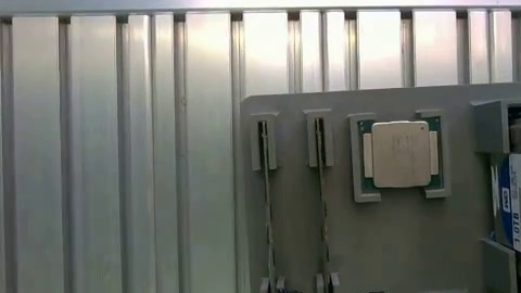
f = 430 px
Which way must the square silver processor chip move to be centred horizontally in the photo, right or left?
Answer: left
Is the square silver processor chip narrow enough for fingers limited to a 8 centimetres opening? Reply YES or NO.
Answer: YES
